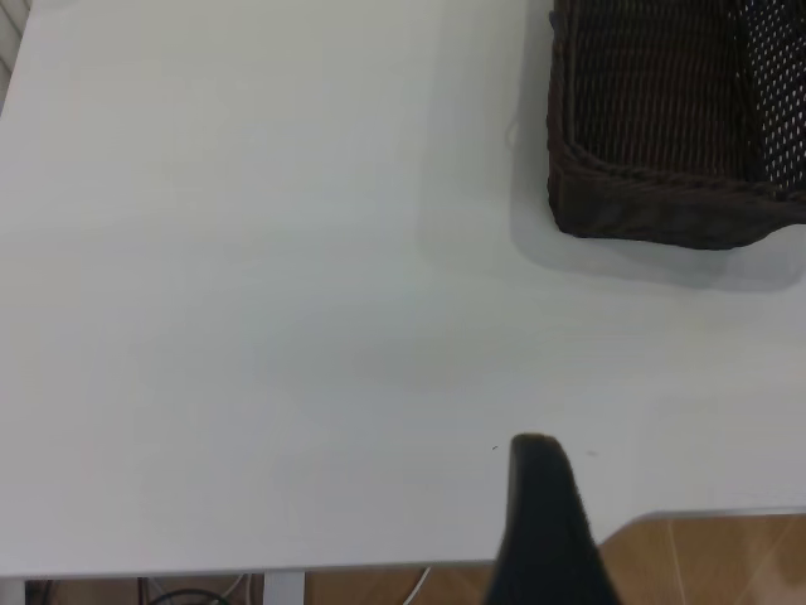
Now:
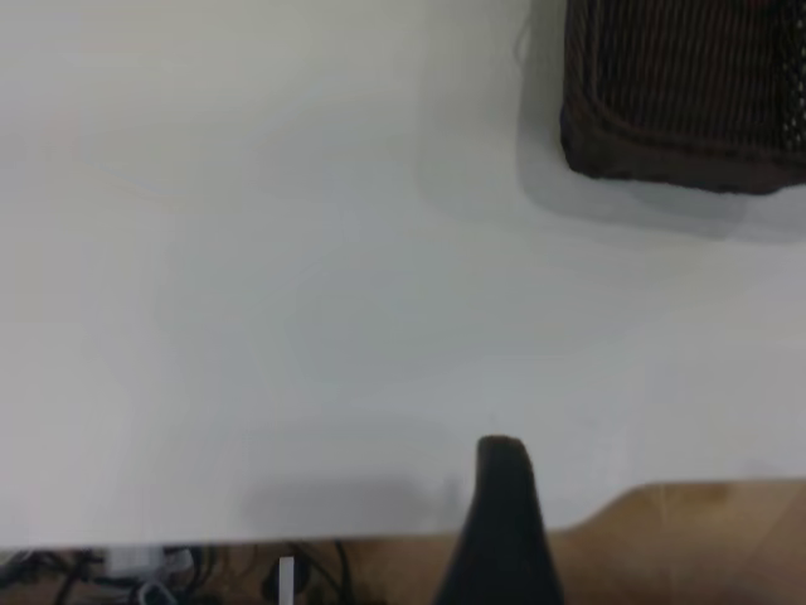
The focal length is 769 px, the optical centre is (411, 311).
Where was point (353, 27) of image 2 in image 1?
[362, 121]
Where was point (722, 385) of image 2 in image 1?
[720, 421]
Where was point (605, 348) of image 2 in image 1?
[603, 387]
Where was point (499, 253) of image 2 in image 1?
[497, 303]
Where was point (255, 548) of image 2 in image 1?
out of view
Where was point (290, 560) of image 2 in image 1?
out of view
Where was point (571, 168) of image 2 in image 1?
[559, 229]
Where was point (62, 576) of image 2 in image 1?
out of view
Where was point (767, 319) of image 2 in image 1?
[758, 360]
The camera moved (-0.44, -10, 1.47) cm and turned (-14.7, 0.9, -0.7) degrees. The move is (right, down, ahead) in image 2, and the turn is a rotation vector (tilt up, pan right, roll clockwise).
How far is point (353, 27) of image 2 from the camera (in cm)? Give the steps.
In image 1: (362, 121)
Lens distortion: small
With the camera's turn undone = (362, 121) rotated by (14.7, -0.9, 0.7) degrees = (348, -109)
Shift in y = -109 − 27 = -136 px
Pixels from centre = -109 − 311 = -420 px
Depth = (focal length × move down − pixels from centre × move ahead) / shift = (769 × (-10) − (-420) × 1.47) / (-136) = (-7690 − (-617.4)) / (-136) = -7072.6 / (-136) = 52.0 cm
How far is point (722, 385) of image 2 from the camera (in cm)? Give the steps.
In image 1: (720, 421)
Lens distortion: small
With the camera's turn undone = (720, 421) rotated by (14.7, -0.9, 0.7) degrees = (705, 226)
Shift in y = 226 − 385 = -159 px
Pixels from centre = 226 − 311 = -85 px
Depth = (focal length × move down − pixels from centre × move ahead) / shift = (769 × (-10) − (-85) × 1.47) / (-159) = (-7690 − (-124.95)) / (-159) = -7565.05 / (-159) = 47.6 cm
